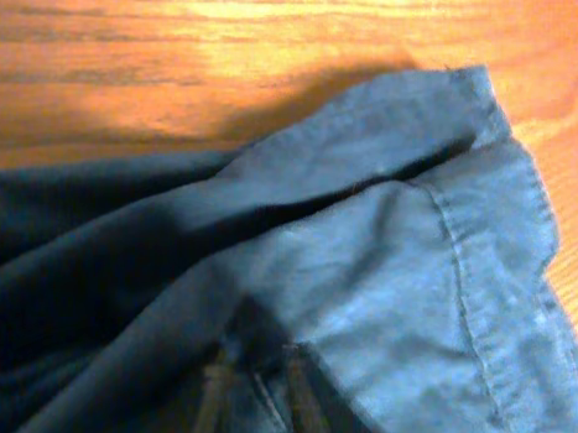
Q: Up-down offset from the TCP line to the navy cloth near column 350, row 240, per the wrist camera (centimeters)?
A: I'd say 0.5 cm up.
Q: Lateral offset direction of the navy cloth relative to the TCP: left or right?
A: Should be right.
Q: Tool tip moves 8 cm along its heading. Still short of the navy cloth afterwards? True or false?
A: False.
